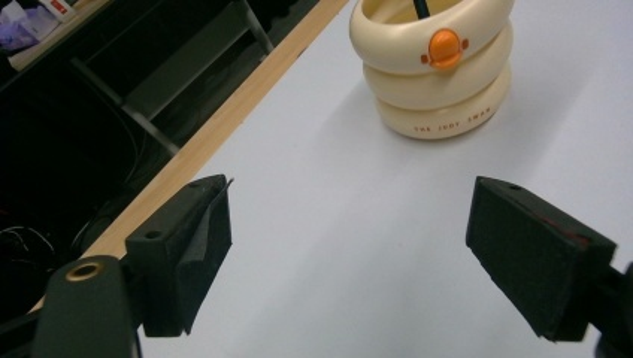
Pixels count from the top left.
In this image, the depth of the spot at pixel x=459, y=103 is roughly 0.221 m.
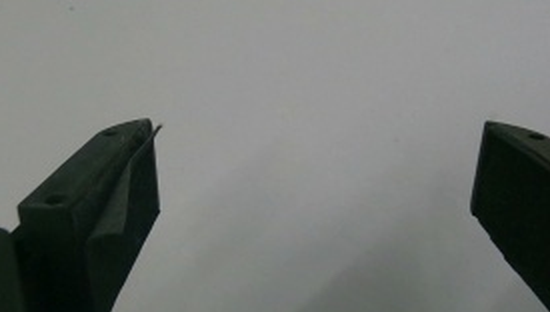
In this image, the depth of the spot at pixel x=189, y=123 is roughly 0.183 m.
